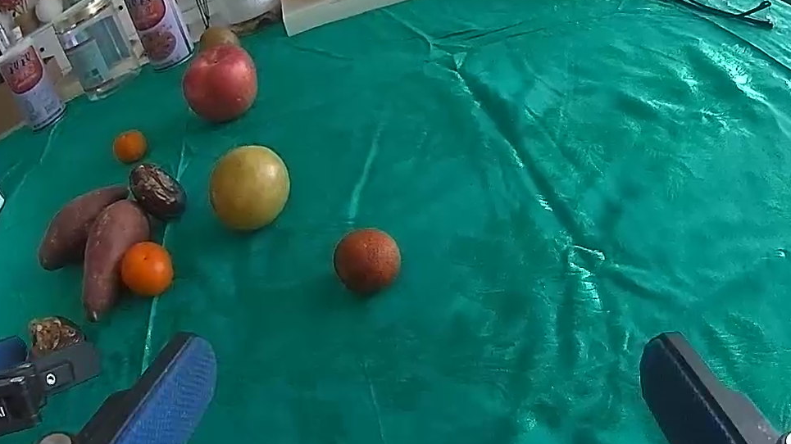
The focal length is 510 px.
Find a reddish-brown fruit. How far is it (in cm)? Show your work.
Position in the image: (365, 254)
Endpoints: (337, 275), (397, 244)
Size in the image = √((397 - 337)² + (275 - 244)²) = 68 px
Real size ≈ 3.3 cm
Distance from the camera = focal length · real size / size in the image = 510 · 3.3 / 68 = 24.8 cm
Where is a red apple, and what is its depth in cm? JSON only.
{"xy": [219, 83], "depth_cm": 39.9}
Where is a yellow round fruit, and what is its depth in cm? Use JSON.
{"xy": [251, 179], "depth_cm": 28.7}
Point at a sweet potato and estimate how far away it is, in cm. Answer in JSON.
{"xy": [123, 224], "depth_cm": 28.4}
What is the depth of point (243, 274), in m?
0.273
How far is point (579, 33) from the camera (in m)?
0.418
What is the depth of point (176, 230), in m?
0.317
